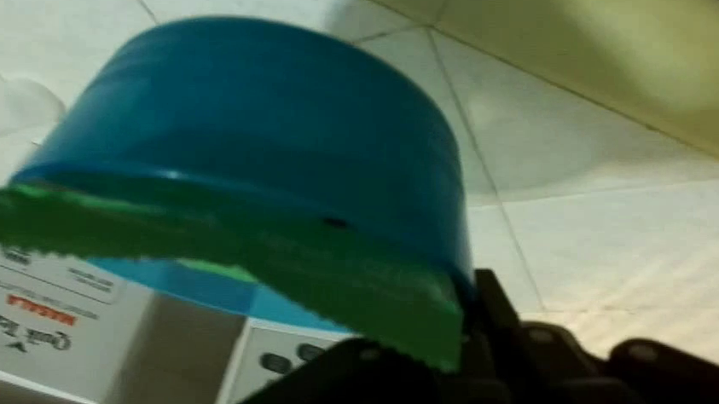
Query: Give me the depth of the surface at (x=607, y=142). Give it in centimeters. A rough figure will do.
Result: About 27cm
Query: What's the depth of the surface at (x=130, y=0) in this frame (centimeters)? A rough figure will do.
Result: About 26cm
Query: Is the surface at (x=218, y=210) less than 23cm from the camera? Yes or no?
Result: Yes
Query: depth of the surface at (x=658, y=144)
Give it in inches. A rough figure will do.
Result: About 10in
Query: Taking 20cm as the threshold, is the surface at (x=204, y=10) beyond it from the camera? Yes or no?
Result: Yes
